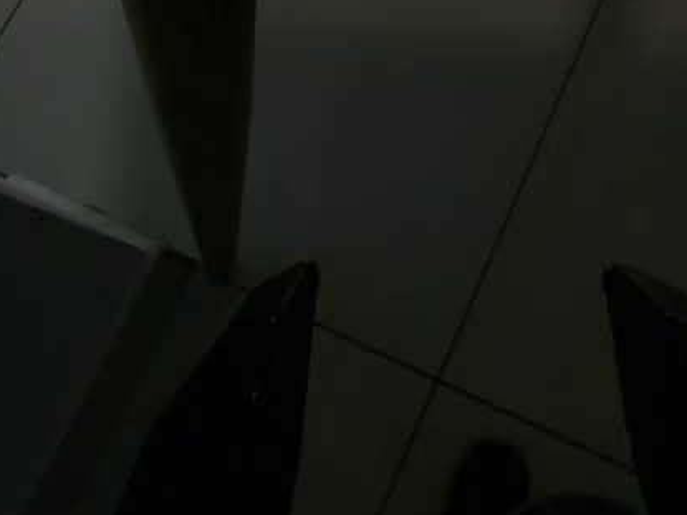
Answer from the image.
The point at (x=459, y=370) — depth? 26.1 inches
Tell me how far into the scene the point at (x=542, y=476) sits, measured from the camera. 25.2 inches
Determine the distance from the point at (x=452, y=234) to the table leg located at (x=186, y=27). 18.8 inches
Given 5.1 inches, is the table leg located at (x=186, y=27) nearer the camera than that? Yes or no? No
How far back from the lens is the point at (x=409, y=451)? 25.8 inches
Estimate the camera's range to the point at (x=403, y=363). 26.3 inches
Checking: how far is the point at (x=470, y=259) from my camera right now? 26.7 inches
